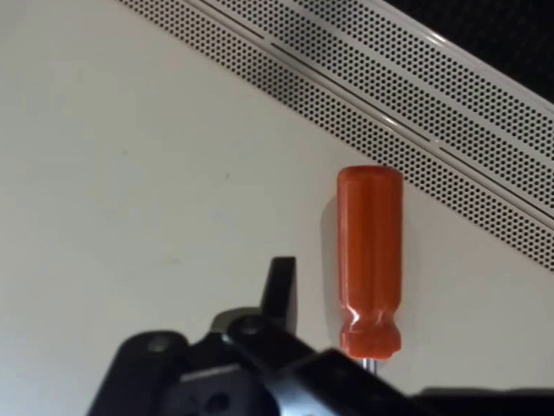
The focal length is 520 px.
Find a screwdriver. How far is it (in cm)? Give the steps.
Pixel: (370, 263)
Endpoints: (337, 268), (402, 268)
Apparent span = 402 - 337 = 65 px
Actual span ≈ 2.9 cm
Distance = focal length · actual span / apparent span = 520 · 2.9 / 65 = 23.2 cm
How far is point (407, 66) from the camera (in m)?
0.39
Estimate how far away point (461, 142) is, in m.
0.40
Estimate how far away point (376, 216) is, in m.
0.22
